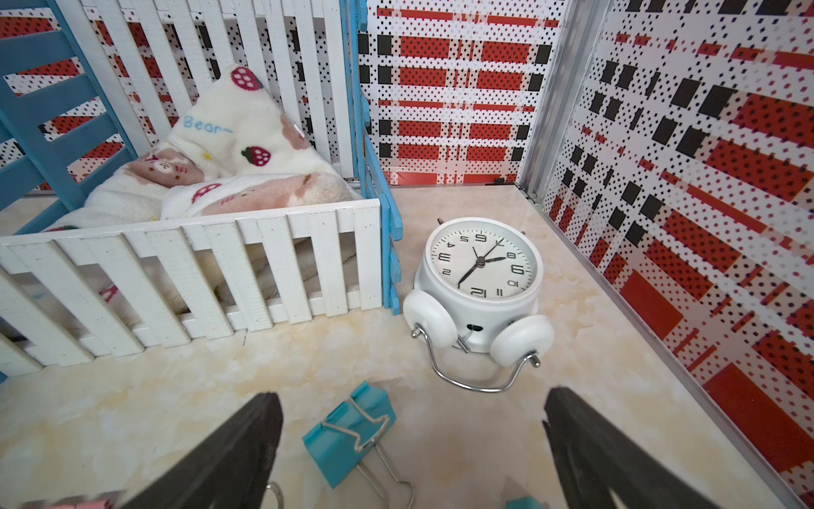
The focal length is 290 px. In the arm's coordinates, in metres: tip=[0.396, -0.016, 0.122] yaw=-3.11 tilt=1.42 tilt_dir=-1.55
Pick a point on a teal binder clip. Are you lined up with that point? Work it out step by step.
Teal binder clip: at (349, 433)
Spot straight below the gripper: below the image
Gap right in the image ~ -0.034 m
Gap up in the image ~ 0.030 m
Image right, in the arm's axes = (cos(yaw), sin(yaw)) = (cos(-3.11), sin(-3.11)) = (-1.000, -0.032)
Image up, in the arm's axes = (-sin(yaw), cos(yaw)) = (0.032, -1.000)
Move = gap right * image right + gap up * image up = -0.034 * (-1.000, -0.032) + 0.030 * (0.032, -1.000) = (0.035, -0.029) m
Goal = tip + move = (0.396, -0.016) + (0.035, -0.029) = (0.431, -0.045) m
Distance to move = sqrt(0.035**2 + (-0.029)**2) = 0.045 m
Lined up (within 0.02 m)? 0.045 >= 0.02, so no
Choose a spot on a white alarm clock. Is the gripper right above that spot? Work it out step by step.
White alarm clock: at (470, 306)
Spot straight below the gripper: below the image
Gap right in the image ~ 0.046 m
Gap up in the image ~ 0.105 m
Image right, in the arm's axes = (cos(yaw), sin(yaw)) = (cos(-3.11), sin(-3.11)) = (-1.000, -0.032)
Image up, in the arm's axes = (-sin(yaw), cos(yaw)) = (0.032, -1.000)
Move = gap right * image right + gap up * image up = 0.046 * (-1.000, -0.032) + 0.105 * (0.032, -1.000) = (-0.043, -0.106) m
Goal = tip + move = (0.396, -0.016) + (-0.043, -0.106) = (0.353, -0.122) m
Distance to move = sqrt((-0.043)**2 + (-0.106)**2) = 0.114 m
Lined up (within 0.02 m)? 0.114 >= 0.02, so no
